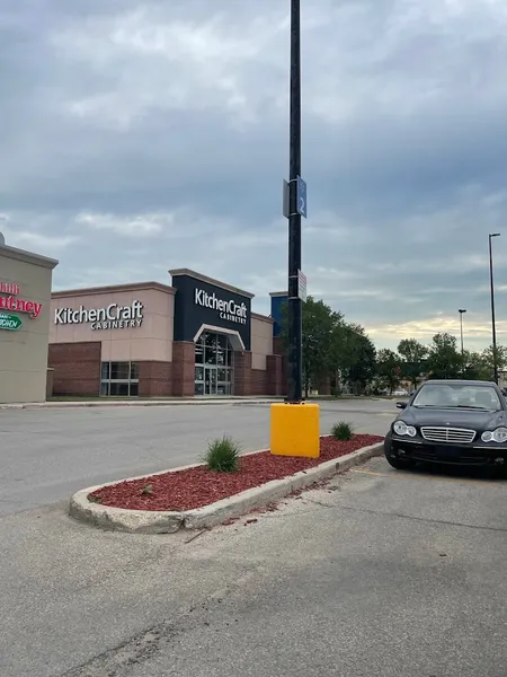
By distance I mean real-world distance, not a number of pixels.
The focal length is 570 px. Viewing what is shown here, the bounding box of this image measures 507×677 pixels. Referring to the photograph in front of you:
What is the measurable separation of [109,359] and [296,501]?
3506cm

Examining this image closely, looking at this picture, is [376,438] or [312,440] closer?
[312,440]

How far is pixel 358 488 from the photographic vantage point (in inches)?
311

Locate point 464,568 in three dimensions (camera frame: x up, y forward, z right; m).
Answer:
(-1.88, 4.70, 1.73)

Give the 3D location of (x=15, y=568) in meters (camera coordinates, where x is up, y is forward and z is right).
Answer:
(-1.82, 4.55, -1.89)

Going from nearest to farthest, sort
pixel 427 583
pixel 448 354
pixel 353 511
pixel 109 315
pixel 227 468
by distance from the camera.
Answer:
pixel 427 583 → pixel 353 511 → pixel 227 468 → pixel 109 315 → pixel 448 354

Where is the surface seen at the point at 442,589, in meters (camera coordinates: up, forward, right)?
(-1.85, 4.23, 1.39)

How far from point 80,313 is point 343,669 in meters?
41.2

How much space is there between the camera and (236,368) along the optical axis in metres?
48.4

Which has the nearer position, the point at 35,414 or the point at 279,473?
the point at 279,473

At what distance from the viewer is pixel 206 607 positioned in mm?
3850

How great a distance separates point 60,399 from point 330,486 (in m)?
27.0

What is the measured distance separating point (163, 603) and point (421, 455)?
5.72 meters

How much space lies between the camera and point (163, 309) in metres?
39.6

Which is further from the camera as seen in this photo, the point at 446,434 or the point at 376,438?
the point at 376,438

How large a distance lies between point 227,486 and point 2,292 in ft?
71.5

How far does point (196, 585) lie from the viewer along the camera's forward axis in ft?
13.9

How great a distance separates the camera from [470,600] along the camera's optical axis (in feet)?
13.2

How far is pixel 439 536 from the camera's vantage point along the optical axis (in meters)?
5.61

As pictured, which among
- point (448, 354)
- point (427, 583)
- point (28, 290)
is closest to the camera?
point (427, 583)

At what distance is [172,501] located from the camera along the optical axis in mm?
6027

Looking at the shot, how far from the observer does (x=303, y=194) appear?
10078 millimetres

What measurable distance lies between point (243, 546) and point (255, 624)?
1.53 metres
